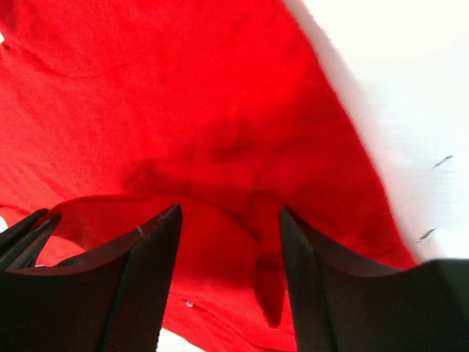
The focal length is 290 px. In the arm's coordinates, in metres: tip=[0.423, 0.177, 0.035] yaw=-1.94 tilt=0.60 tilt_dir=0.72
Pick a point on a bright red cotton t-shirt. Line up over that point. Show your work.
Bright red cotton t-shirt: at (201, 105)
Spot straight below the gripper: (247, 192)
Offset right in the image ≈ -0.028 m
Offset up in the image ≈ 0.046 m
Image right, in the arm's axes = (cos(yaw), sin(yaw)) = (cos(-1.94), sin(-1.94)) = (-0.361, -0.933)
Image up, in the arm's axes = (-sin(yaw), cos(yaw)) = (0.933, -0.361)
Move = offset right × image right + offset up × image up = -0.028 × (-0.361, -0.933) + 0.046 × (0.933, -0.361) = (0.053, 0.010) m
New position = tip + move = (0.423, 0.177) + (0.053, 0.010) = (0.476, 0.187) m
Distance to move = √(0.053² + 0.010²) = 0.054 m
Lined up before moving (within 0.02 m)? 0.054 ≥ 0.02, so no
